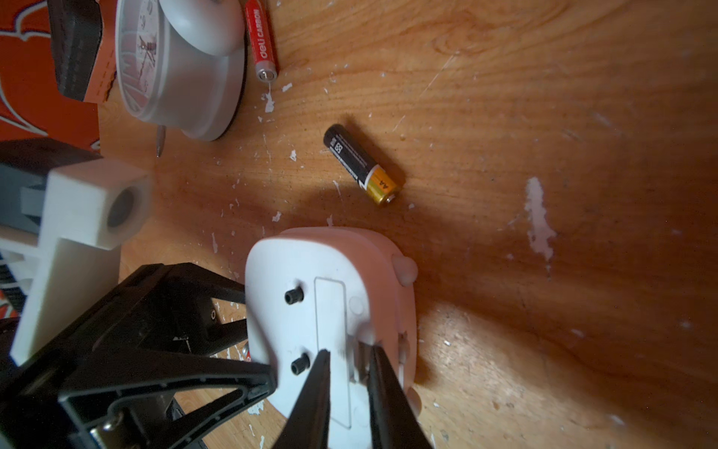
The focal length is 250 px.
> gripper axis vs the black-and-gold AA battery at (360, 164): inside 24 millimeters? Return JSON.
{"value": false}
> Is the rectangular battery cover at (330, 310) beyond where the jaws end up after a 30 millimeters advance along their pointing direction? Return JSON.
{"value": false}
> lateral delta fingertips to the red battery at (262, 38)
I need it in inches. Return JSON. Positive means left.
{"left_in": 2.4}
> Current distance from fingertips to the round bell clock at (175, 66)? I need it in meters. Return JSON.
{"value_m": 0.198}
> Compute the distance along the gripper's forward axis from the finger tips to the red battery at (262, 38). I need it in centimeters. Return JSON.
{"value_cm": 13.5}
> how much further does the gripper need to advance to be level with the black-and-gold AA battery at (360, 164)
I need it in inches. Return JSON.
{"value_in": 2.3}
